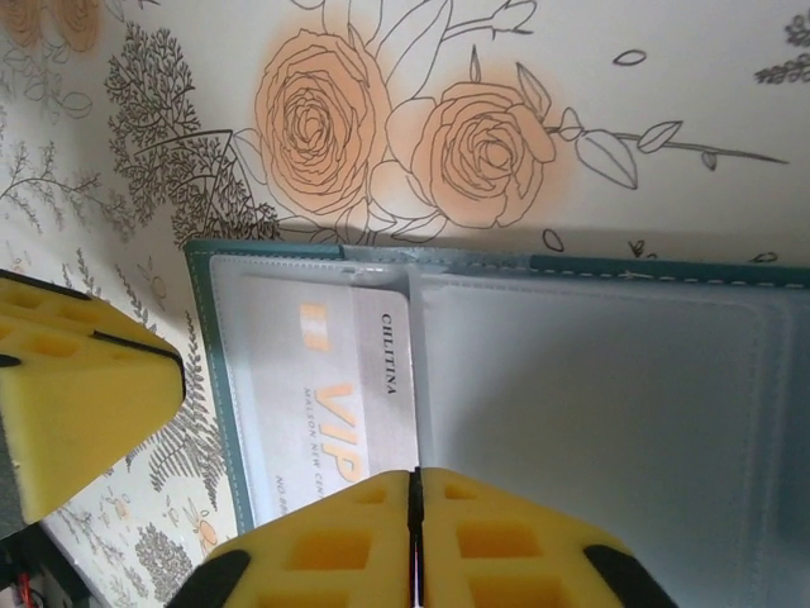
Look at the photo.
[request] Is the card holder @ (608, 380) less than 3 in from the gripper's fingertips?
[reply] yes
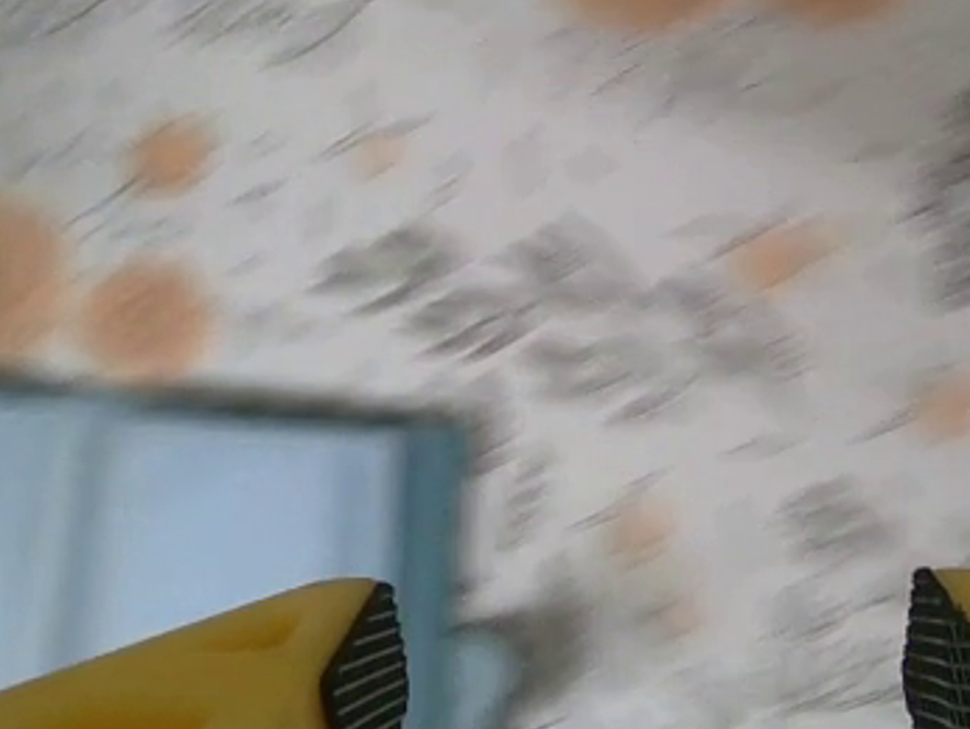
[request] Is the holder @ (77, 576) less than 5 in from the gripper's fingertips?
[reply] no
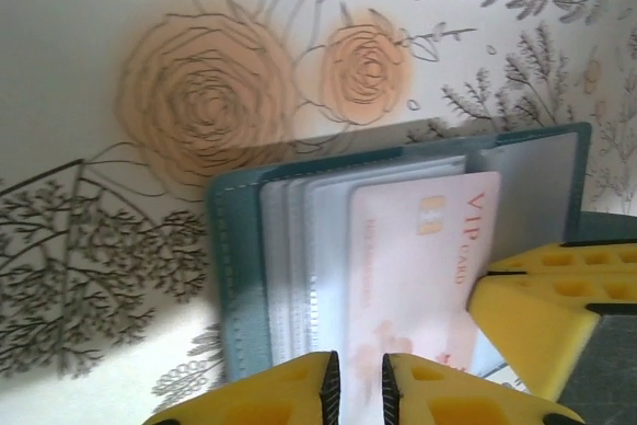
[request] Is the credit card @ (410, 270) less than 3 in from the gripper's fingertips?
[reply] yes
